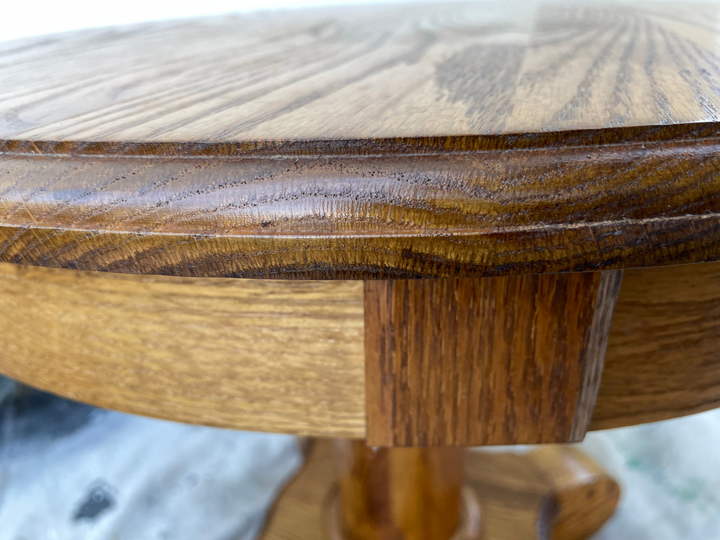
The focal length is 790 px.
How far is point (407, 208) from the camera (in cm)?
24.0
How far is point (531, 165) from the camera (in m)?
0.240
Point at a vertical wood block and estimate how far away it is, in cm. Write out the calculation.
Pixel: (485, 358)
Opposite edges: (366, 378), (606, 337)
Apparent size = √((606 − 366)² + (378 − 337)²) = 243 px
Physical size ≈ 9.0 cm
Distance from the camera = focal length × physical size ÷ apparent size = 790 × 9.0 ÷ 243 = 29.3 cm
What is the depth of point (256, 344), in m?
0.296
